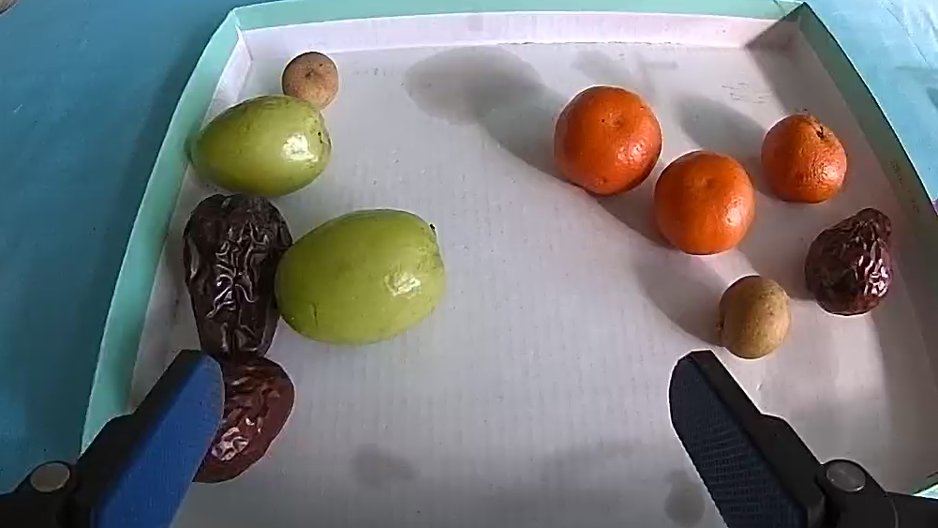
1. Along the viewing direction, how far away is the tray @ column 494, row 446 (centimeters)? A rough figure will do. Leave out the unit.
16
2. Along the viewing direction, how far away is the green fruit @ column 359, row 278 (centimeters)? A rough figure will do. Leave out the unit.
15
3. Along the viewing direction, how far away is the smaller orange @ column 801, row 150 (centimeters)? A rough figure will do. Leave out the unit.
19
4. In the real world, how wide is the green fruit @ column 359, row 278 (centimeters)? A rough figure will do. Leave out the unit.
5
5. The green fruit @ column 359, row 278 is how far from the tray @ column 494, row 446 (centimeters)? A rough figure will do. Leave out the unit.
6
